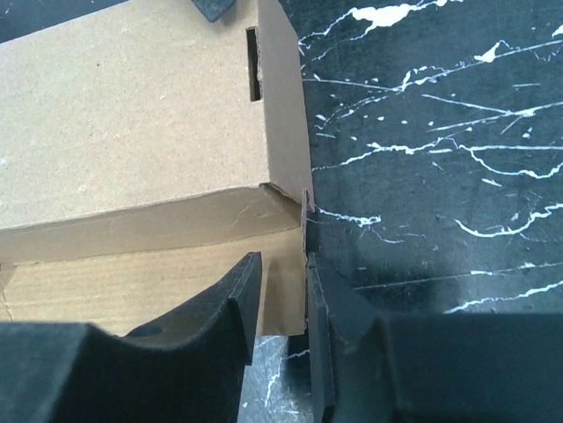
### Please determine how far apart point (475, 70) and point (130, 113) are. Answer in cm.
Approximately 14.4 centimeters

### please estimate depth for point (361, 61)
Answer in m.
Approximately 0.179 meters

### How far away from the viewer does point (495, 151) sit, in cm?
Approximately 15.2 centimeters

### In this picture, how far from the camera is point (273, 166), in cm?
Approximately 12.9 centimeters

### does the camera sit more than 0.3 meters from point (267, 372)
No

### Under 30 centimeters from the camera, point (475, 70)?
Yes

